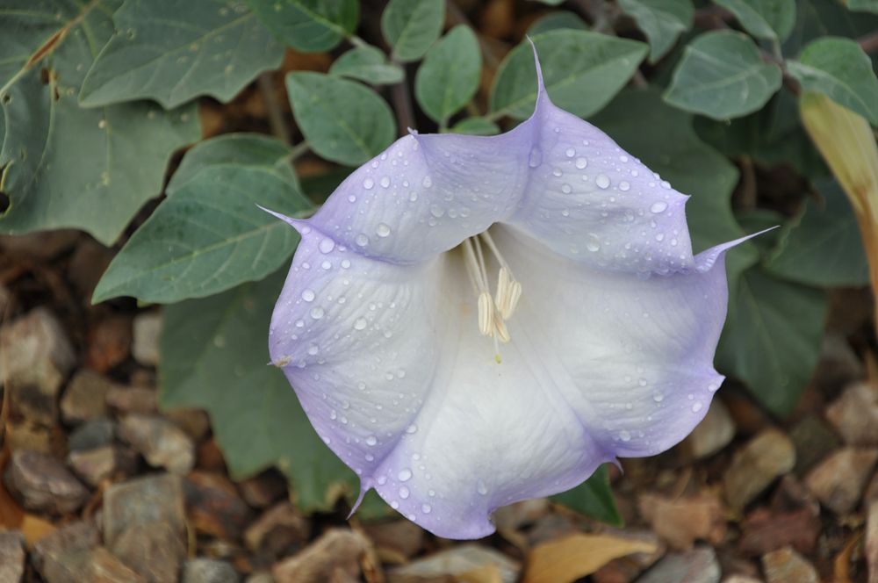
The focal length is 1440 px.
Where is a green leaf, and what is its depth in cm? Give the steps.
Position in the image: (246, 391)
Edges: (186, 301), (323, 508)
Span in the image = sqrt((323 - 186)**2 + (508 - 301)**2) = 248 px
Real span ~ 8.6 cm
Distance from the camera = focal length * real span / span in the image = 1440 * 8.6 / 248 = 49.9 cm
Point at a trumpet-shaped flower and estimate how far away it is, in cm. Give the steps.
Position in the image: (498, 317)
Edges: (287, 377), (733, 243)
Span in the image = sqrt((733 - 287)**2 + (377 - 243)**2) = 466 px
Real span ~ 13.1 cm
Distance from the camera = focal length * real span / span in the image = 1440 * 13.1 / 466 = 40.5 cm
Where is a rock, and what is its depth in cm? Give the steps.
Position in the image: (685, 519)
Edges: (640, 511), (724, 526)
Span in the image = sqrt((724 - 640)**2 + (526 - 511)**2) = 85 px
Real span ~ 3.0 cm
Distance from the camera = focal length * real span / span in the image = 1440 * 3.0 / 85 = 50.8 cm
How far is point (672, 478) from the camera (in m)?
0.522
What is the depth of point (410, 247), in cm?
39.1
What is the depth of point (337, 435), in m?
0.393
